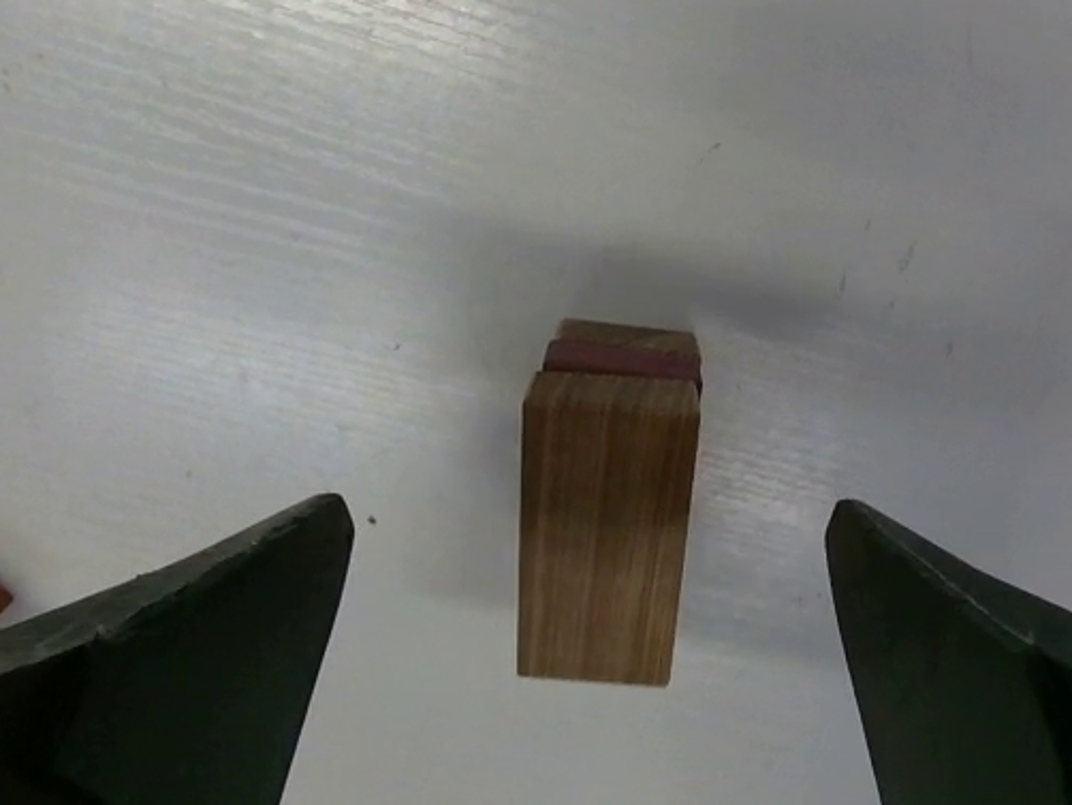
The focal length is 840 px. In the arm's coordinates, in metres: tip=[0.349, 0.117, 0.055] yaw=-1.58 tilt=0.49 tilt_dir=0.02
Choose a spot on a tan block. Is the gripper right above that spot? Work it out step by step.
Tan block: pixel (598, 556)
Where the gripper would land: (583, 517)
Error right in the image ~ 0.002 m
Error up in the image ~ -0.008 m
Image right, in the arm's axes = (cos(yaw), sin(yaw)) = (cos(-1.58), sin(-1.58)) = (-0.009, -1.000)
Image up, in the arm's axes = (-sin(yaw), cos(yaw)) = (1.000, -0.009)
Move = error right * image right + error up * image up = 0.002 * (-0.009, -1.000) + (-0.008) * (1.000, -0.009) = (-0.008, -0.002) m
New position = tip + move = (0.349, 0.117) + (-0.008, -0.002) = (0.341, 0.115) m
Length of the move = sqrt((-0.008)**2 + (-0.002)**2) = 0.008 m
Lined up (within 0.02 m)? 0.008 < 0.02, so yes
